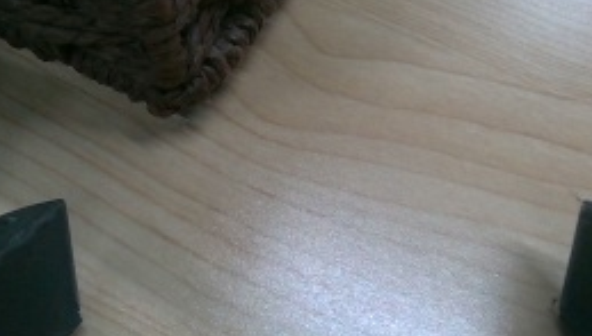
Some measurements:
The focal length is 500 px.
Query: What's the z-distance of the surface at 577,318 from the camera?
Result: 9.0 cm.
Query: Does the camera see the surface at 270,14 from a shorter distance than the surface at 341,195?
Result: Nope.
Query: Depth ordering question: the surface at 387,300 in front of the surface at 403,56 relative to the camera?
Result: Yep.
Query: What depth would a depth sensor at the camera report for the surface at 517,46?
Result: 13.3 cm.
